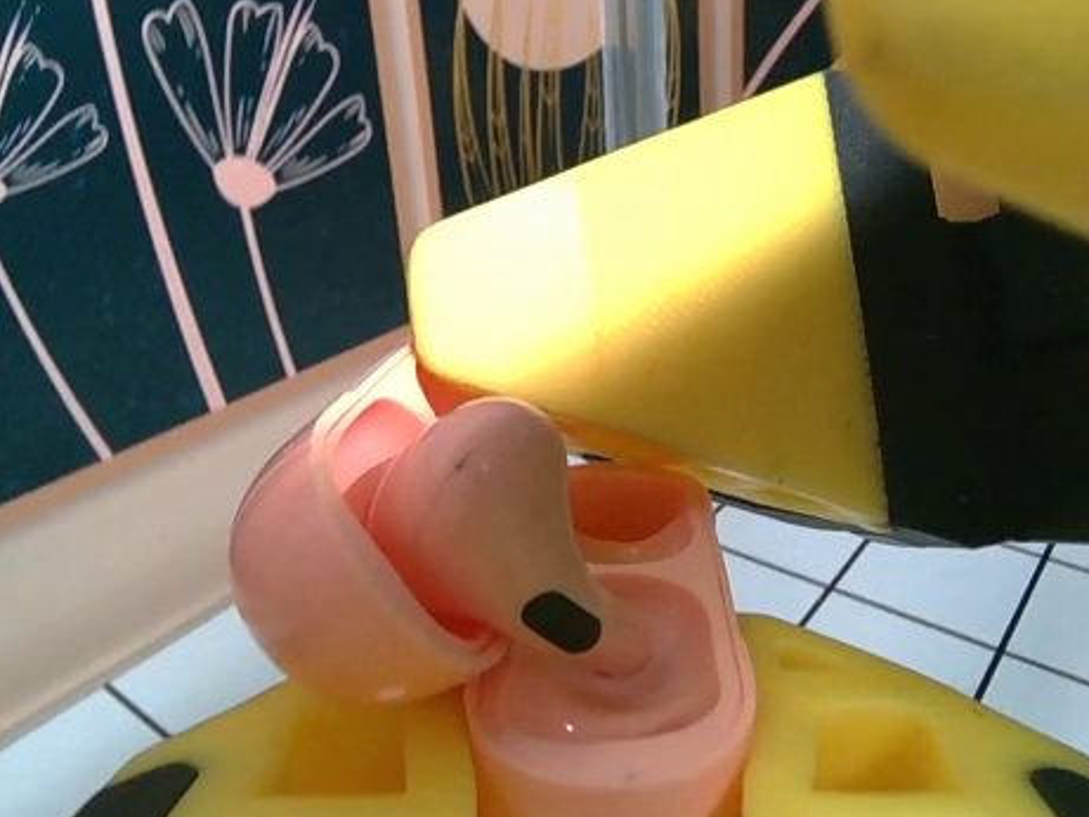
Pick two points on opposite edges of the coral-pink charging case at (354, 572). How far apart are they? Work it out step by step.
True size: about 1.9 cm
Endpoints: (309, 426), (394, 699)
Size in pixels = sqrt((394 - 309)^2 + (699 - 426)^2) = 286 px
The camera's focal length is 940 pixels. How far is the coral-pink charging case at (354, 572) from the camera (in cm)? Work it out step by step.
Distance from the camera = focal length * true size / size in pixels = 940 * 1.9 / 286 = 6.2 cm
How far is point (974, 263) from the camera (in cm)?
12.4
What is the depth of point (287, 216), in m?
0.60
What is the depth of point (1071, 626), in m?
0.53
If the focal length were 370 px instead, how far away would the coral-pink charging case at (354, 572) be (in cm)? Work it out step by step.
Distance from the camera = focal length * true size / size in pixels = 370 * 1.9 / 286 = 2.5 cm
